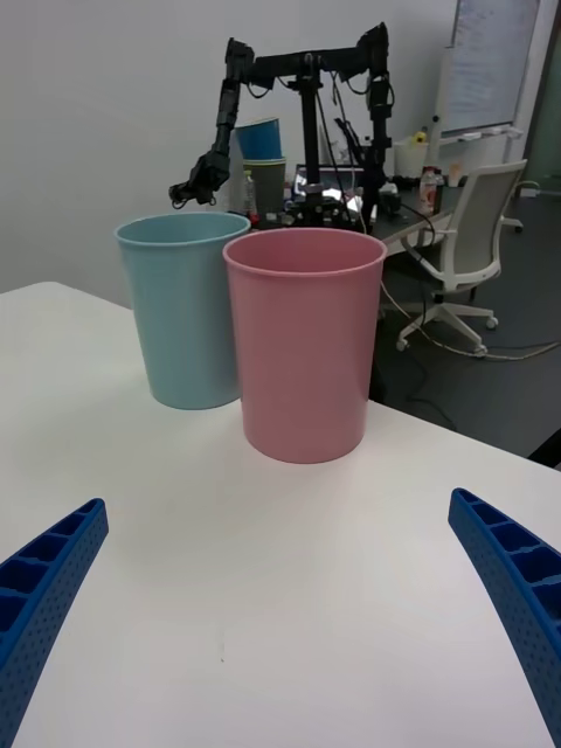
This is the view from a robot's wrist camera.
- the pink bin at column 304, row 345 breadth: 5.6 inches
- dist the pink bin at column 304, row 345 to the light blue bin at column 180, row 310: 6.9 inches
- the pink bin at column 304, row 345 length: 10.5 inches
